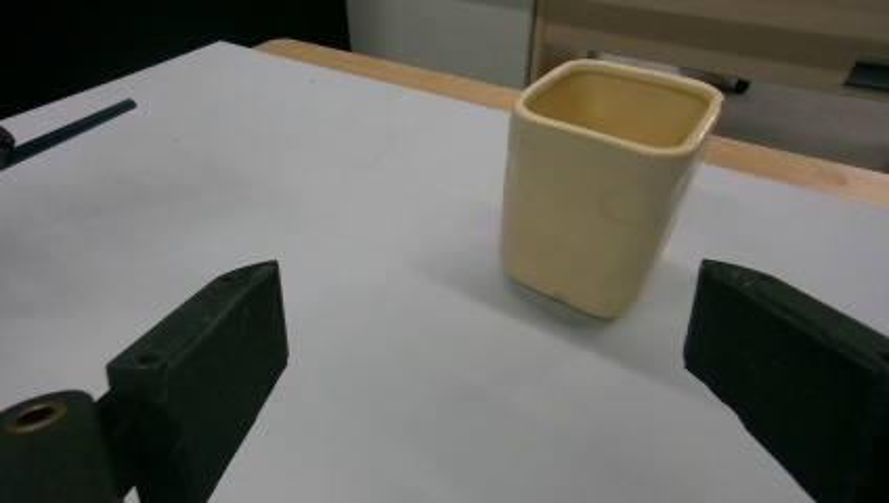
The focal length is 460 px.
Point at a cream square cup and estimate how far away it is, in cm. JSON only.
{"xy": [613, 120], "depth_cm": 25.3}
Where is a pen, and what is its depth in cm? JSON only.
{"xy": [28, 149], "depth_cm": 24.0}
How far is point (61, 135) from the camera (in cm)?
24.2
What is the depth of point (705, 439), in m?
0.201
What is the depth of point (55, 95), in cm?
100.6
